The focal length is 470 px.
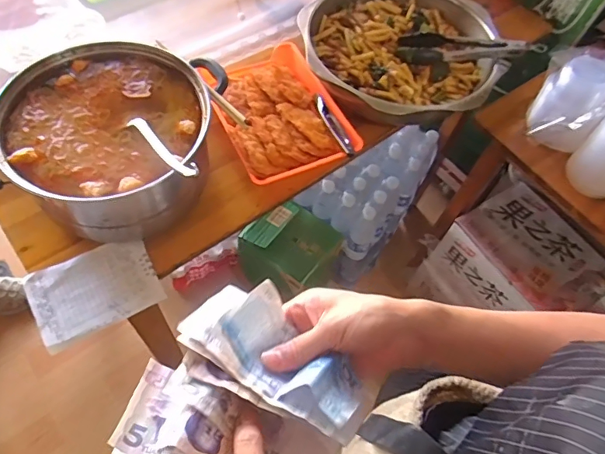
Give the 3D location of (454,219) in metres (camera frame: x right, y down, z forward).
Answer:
(0.394, -0.019, 1.233)

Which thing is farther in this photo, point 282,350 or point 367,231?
point 367,231

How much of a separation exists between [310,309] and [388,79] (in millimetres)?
591

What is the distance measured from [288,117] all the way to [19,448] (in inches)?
43.84

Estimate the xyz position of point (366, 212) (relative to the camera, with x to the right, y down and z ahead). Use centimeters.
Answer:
(16.1, -3.7, 120.2)

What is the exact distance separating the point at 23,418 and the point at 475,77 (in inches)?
54.65

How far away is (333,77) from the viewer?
0.811 metres

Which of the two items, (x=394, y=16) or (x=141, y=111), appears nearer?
(x=141, y=111)

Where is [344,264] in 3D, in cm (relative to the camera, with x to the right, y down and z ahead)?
(12.2, 11.1, 138.7)

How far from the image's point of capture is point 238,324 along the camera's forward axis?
341 mm

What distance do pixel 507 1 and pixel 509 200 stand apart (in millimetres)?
483

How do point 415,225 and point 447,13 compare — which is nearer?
point 447,13

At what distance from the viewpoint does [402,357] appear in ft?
1.176

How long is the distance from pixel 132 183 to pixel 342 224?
29.70 inches

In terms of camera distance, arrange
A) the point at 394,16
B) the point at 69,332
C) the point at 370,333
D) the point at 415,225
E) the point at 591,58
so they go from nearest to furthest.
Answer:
the point at 370,333
the point at 69,332
the point at 591,58
the point at 394,16
the point at 415,225

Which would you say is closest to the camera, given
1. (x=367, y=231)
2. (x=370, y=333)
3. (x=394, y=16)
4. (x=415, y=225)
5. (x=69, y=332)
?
(x=370, y=333)

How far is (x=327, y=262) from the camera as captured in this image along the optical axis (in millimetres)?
1194

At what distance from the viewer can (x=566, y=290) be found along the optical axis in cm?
109.4

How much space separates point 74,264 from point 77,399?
2.779 ft

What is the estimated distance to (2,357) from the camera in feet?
4.275

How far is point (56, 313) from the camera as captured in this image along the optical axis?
64.9cm

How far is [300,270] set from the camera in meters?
1.192

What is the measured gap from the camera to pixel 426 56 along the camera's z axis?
0.873 m
